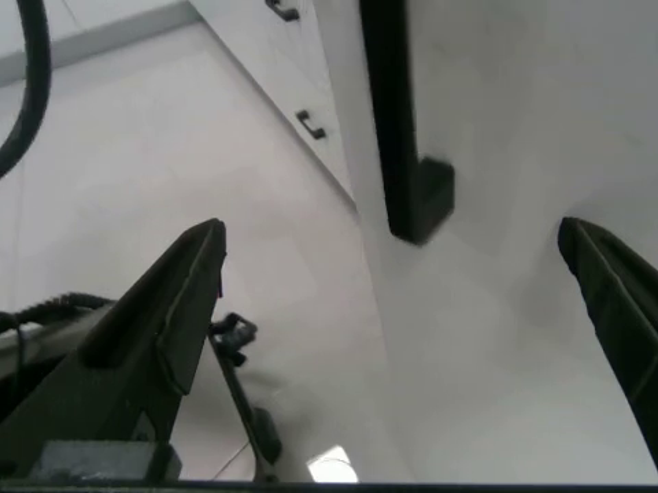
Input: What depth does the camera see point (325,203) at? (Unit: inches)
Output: 41.9 inches
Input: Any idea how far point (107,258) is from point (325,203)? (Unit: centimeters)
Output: 52.8 centimeters
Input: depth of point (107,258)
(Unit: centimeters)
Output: 108.8 centimeters
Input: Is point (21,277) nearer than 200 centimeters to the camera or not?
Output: yes
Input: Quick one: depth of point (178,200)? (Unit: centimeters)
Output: 117.7 centimeters
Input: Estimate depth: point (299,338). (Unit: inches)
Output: 33.1 inches
